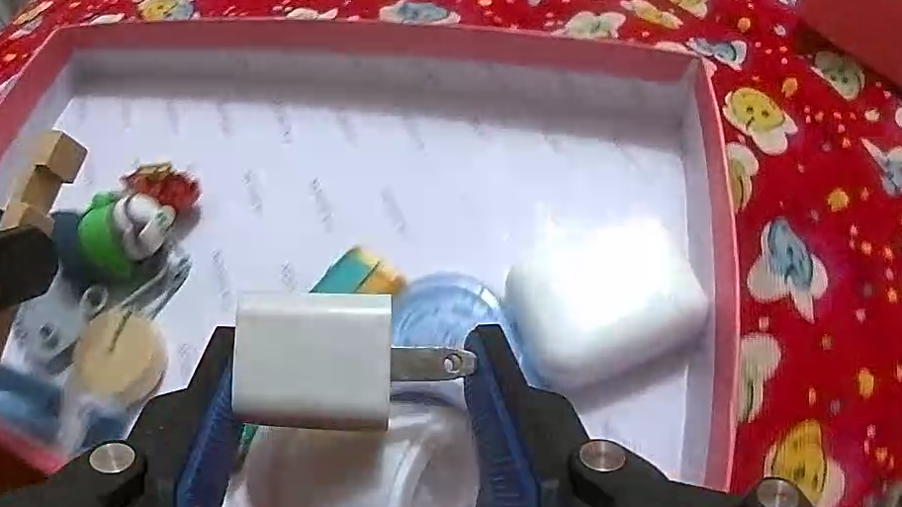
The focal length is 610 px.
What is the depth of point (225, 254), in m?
0.21
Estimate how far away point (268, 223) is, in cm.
21.3
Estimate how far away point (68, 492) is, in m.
0.07
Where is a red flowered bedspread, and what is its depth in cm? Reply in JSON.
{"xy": [842, 175], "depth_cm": 18.7}
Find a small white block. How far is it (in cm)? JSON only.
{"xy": [309, 353], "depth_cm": 10.6}
